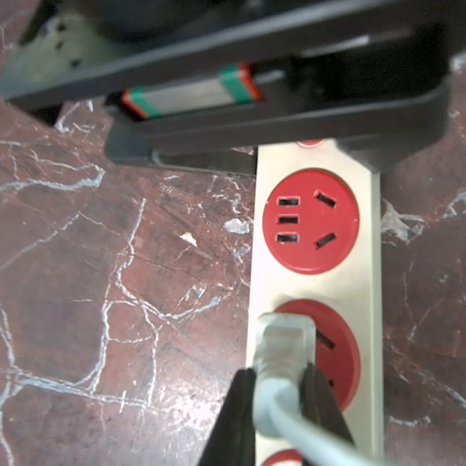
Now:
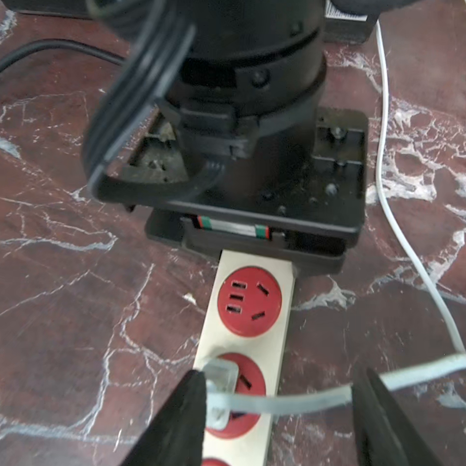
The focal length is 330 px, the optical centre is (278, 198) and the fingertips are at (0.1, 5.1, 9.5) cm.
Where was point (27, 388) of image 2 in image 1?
[36, 341]
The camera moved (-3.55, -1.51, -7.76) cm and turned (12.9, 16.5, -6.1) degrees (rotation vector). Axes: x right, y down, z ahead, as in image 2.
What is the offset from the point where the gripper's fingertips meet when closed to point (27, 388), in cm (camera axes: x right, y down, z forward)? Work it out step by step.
Same point in image 1: (36, 341)
Lens distortion: small
With the camera's turn undone = (36, 341) rotated by (-12.9, -16.5, 6.1) degrees = (-254, 471)
Shift in x = -254 - 27 = -281 px
Pixels from centre = -254 - 278 = -532 px
Depth = (focal length * move right - pixels from centre * move ahead) / shift = (330 * (-3.55) - (-532) * (-7.76)) / (-281) = (-1171.5 - 4128.32) / (-281) = -5299.82 / (-281) = 18.9 cm
Right of the camera ≈ -14.4 cm
Down from the camera ≈ 10.2 cm
From the fingertips = (right, down, depth) - fingertips = (-14.4, 10.2, 18.9) - (0.1, 5.1, 9.5) = (-14.5, 5.1, 9.4) cm
Between the fingers? no
